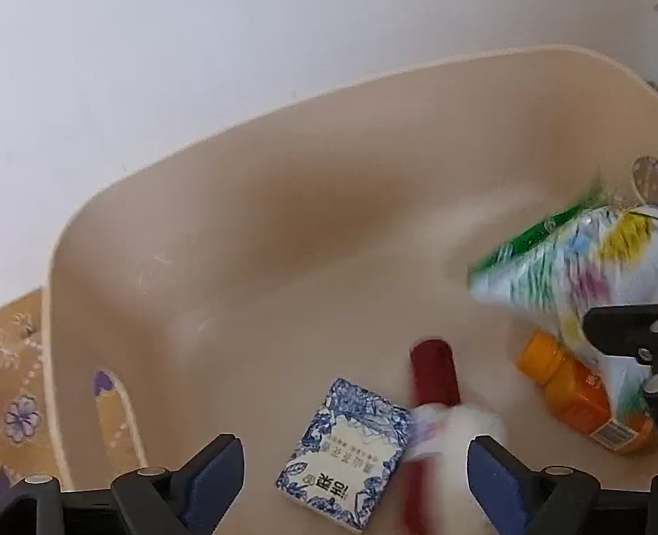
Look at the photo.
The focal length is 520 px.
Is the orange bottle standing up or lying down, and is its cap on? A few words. lying down, cap on
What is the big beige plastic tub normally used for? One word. Storage
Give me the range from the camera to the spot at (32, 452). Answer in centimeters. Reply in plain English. The z-distance from the camera to the spot at (32, 452) is 24.5 cm.
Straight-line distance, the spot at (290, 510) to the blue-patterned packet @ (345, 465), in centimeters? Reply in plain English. The segment joining the spot at (290, 510) and the blue-patterned packet @ (345, 465) has a length of 3.5 cm.
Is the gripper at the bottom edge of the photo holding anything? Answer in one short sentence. No, its two jaws are open with nothing clamped between them.
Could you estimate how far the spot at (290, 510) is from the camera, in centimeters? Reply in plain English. Seen from the camera, the spot at (290, 510) lies at a depth of 21.6 cm.
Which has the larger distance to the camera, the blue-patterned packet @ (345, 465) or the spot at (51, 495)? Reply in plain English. When the blue-patterned packet @ (345, 465) and the spot at (51, 495) are compared by camera distance, the farther is the blue-patterned packet @ (345, 465).
